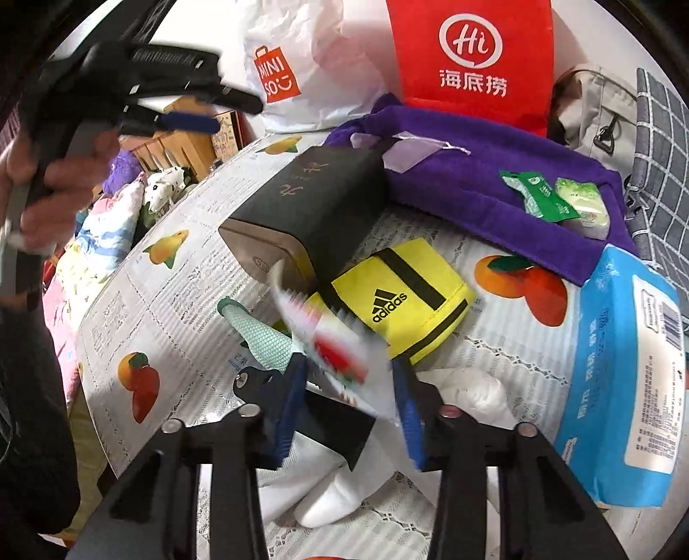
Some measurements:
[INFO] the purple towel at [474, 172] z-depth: 25 cm
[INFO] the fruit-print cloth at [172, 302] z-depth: 22 cm
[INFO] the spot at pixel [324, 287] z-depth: 17 cm
